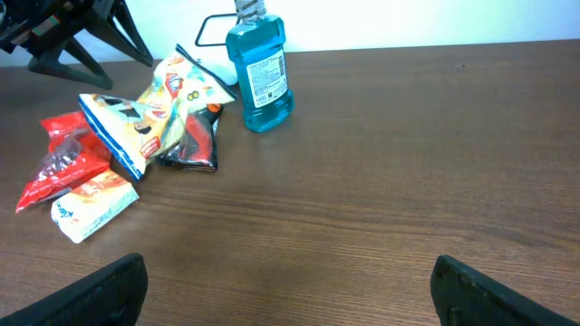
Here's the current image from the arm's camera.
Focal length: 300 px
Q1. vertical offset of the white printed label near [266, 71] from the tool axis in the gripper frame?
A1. That's 2.2 centimetres up, gripper frame.

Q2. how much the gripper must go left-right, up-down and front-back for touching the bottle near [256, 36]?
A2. I'd say 3.6 centimetres left, 6.3 centimetres up and 28.7 centimetres forward.

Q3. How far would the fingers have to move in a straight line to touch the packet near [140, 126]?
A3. Around 33.1 centimetres, I'd say.

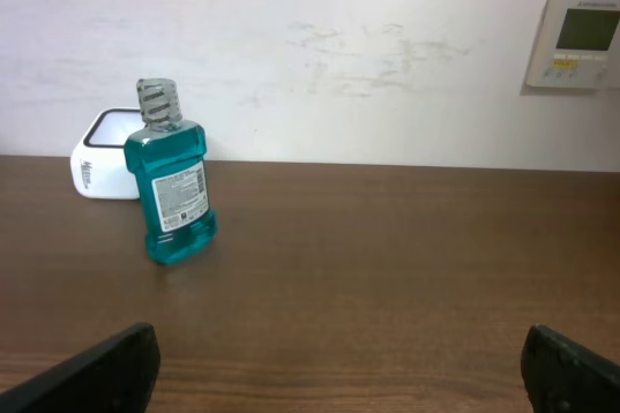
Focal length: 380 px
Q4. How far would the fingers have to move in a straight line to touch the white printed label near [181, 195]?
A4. Around 31.1 centimetres, I'd say.

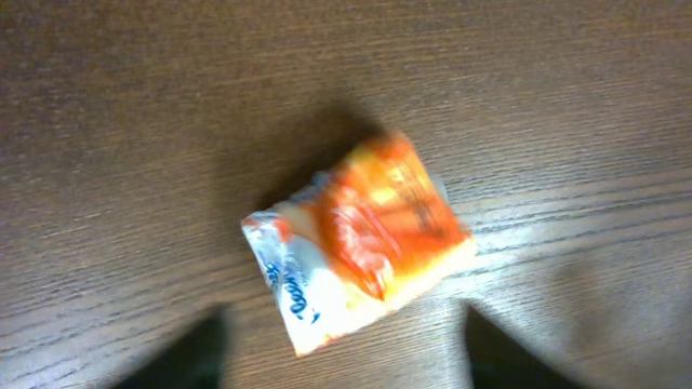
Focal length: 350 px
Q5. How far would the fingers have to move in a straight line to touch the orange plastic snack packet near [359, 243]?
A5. Around 2.3 centimetres, I'd say.

